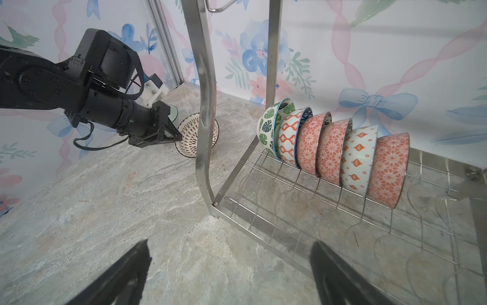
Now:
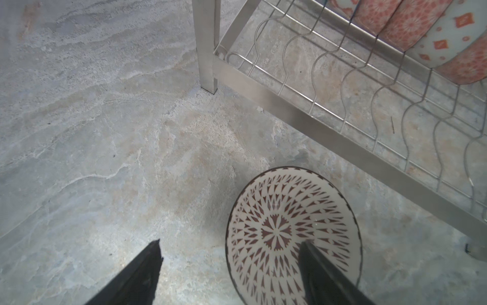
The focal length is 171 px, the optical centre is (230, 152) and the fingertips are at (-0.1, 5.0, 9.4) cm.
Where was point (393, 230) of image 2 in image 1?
out of view
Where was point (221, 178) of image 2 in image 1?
[218, 283]
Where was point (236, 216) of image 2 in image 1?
out of view
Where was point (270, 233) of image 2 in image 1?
out of view
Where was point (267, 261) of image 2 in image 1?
out of view
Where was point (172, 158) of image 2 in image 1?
[187, 266]
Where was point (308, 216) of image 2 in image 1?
out of view
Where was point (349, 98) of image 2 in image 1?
[315, 217]
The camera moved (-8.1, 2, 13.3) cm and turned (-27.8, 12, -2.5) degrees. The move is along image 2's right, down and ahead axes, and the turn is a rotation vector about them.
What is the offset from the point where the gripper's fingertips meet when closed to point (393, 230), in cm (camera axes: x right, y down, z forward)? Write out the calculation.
Same point in image 1: out of view, so can't triangulate
Depth by eye ≈ 20.7 cm
Right of the camera ≈ 19.9 cm
Down from the camera ≈ 8.9 cm
From the fingertips = (right, down, depth) - fingertips = (19.9, 8.9, 20.7) - (-0.1, 5.0, 9.4) = (20.0, 3.9, 11.3) cm
Between the fingers? no
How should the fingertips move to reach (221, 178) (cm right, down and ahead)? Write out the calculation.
Same point in image 1: (218, 283)
Lens distortion: small
Without the rotation = (218, 283) rotated by (27.8, -12, 2.5) degrees = (183, 182)
Parallax in x = 183 - 221 = -38 px
Pixels from centre = 183 - 230 = -47 px
Depth = (focal length * move right - pixels from centre * move ahead) / parallax = (171 * (-8.1) - (-47) * 13.3) / (-38) = (-1385.1 - (-625.1)) / (-38) = -760 / (-38) = 20.0 cm
Right of the camera ≈ -1.1 cm
Down from the camera ≈ 2.8 cm
From the fingertips = (right, down, depth) - fingertips = (-1.1, 2.8, 20.0) - (-0.1, 5.0, 9.4) = (-1.0, -2.2, 10.6) cm
Between the fingers? no
